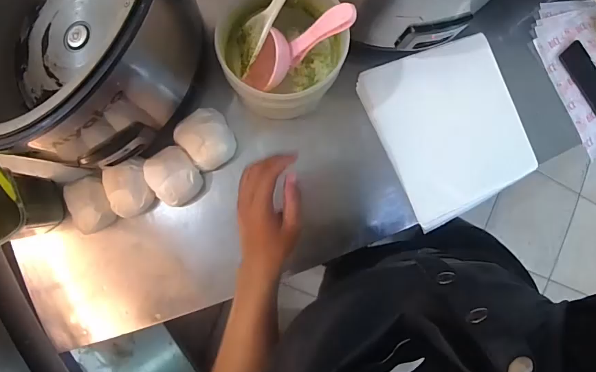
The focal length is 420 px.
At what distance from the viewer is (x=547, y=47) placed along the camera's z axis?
0.697 meters

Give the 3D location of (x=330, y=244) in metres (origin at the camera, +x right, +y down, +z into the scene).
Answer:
(0.052, 0.095, 0.678)

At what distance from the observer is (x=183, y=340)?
1.338 metres

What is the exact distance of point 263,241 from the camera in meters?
0.486

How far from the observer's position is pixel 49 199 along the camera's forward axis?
626 millimetres

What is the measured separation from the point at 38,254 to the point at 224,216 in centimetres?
36.6

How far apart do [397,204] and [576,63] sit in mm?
488

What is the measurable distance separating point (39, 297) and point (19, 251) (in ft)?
0.295

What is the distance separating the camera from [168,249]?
26.53 inches

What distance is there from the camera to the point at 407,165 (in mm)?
680

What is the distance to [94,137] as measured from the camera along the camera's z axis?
0.605 meters

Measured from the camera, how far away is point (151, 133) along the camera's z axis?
588mm

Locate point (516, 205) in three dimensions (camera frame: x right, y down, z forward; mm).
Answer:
(850, 88, 1499)

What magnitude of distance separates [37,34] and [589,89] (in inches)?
40.59

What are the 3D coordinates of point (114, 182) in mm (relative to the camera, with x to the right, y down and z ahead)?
(-291, -1, 624)

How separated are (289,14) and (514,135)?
1.472ft

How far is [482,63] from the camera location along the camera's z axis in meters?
0.693

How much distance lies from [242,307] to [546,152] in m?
0.601
